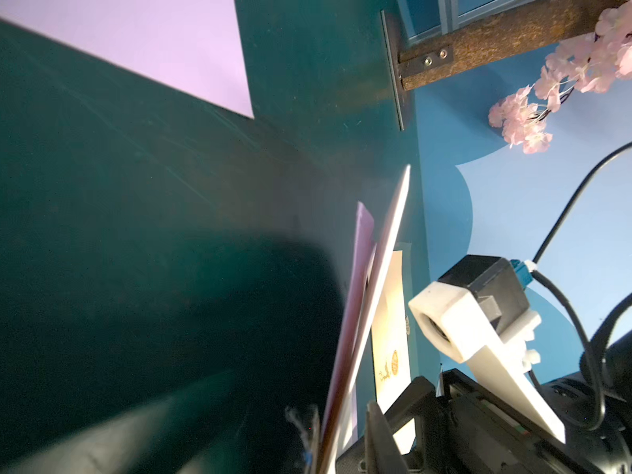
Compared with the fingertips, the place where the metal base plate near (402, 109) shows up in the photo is higher.
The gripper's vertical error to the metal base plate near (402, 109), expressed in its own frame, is 9.5 centimeters up.
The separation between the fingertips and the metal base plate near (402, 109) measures 43.1 centimeters.
